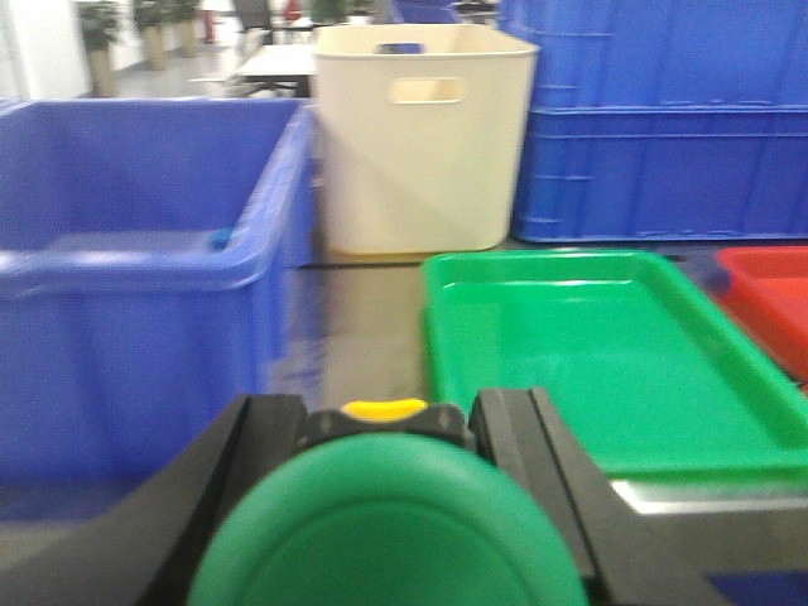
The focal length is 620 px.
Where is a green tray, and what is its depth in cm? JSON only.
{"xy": [652, 378], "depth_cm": 50.8}
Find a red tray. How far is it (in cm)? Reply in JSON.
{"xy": [764, 297], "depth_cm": 57.0}
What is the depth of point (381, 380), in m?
0.514
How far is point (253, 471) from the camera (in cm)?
9.8
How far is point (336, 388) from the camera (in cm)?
50.6
